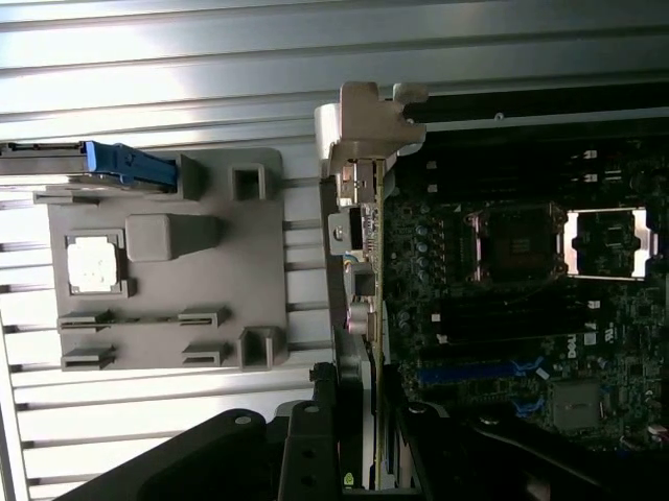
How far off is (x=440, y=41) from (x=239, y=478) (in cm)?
39.6

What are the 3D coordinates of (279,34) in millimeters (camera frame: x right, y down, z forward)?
(-50, -204, 376)

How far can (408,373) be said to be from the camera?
39.1 cm

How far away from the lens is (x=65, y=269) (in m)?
0.382

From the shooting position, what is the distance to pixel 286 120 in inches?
15.13

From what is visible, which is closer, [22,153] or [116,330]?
[22,153]

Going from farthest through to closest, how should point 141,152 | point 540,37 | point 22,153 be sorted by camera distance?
point 540,37 > point 141,152 > point 22,153

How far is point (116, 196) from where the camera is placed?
1.250ft

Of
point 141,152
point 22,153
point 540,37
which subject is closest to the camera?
point 22,153

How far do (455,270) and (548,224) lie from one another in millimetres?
96

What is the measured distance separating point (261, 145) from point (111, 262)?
0.174 m

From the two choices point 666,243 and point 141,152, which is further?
point 666,243

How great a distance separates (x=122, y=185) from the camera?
0.269 meters

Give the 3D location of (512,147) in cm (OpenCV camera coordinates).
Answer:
(16.2, -9.8, 37.0)

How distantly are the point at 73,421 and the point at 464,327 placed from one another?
0.398 m

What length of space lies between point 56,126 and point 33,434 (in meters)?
0.308

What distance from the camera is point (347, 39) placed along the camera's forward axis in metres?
0.377

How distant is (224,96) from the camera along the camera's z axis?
1.251 ft

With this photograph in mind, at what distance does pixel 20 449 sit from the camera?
41.3cm

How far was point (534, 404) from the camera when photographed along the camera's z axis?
1.270ft

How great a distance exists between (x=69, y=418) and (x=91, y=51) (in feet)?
1.173

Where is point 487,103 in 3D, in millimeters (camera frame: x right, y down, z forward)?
(84, -82, 222)
